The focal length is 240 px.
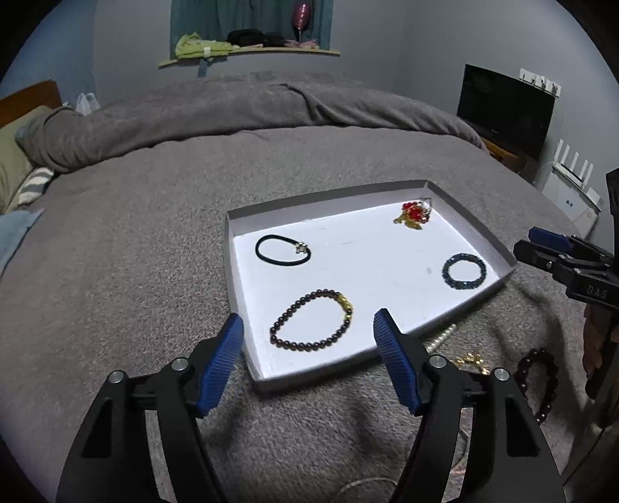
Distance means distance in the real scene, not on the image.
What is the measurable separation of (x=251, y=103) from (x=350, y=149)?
0.331 meters

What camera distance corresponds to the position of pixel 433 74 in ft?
4.637

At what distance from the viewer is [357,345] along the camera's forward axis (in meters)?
0.180

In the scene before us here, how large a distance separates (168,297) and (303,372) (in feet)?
0.508

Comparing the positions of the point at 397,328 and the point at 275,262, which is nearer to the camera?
the point at 397,328

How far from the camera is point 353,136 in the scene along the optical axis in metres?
0.563

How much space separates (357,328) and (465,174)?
0.491 metres

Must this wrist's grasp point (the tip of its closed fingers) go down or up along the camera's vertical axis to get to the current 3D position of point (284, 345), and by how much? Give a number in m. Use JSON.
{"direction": "down", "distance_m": 0.036}

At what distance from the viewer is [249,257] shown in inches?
9.81

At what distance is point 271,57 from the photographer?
153.8 cm

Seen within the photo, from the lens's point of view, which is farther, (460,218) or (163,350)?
(460,218)

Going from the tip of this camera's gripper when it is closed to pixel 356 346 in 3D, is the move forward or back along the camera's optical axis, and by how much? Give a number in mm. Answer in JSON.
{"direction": "forward", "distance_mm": 49}

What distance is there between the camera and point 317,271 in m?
0.237

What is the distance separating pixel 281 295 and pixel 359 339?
0.261 ft

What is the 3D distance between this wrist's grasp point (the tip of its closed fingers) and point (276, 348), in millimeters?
65

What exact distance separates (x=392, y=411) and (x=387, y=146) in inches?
22.02

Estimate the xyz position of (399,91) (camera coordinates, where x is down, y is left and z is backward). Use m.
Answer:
(-1.725, -0.941, -1.952)

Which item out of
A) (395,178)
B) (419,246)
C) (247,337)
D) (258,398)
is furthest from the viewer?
(395,178)

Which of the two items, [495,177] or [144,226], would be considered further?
[495,177]

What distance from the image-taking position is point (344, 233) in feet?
0.913

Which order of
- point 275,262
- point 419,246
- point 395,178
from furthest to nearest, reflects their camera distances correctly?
point 395,178
point 419,246
point 275,262

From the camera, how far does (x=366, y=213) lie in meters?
0.307

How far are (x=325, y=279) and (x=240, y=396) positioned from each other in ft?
0.432

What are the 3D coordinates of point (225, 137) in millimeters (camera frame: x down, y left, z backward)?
(-306, 219, -537)

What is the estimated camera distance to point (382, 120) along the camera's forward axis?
2.136ft

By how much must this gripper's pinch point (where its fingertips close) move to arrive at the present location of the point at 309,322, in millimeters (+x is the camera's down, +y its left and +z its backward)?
(21, 0, -65)

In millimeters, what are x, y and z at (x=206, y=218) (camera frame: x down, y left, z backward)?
(-49, 137, -294)
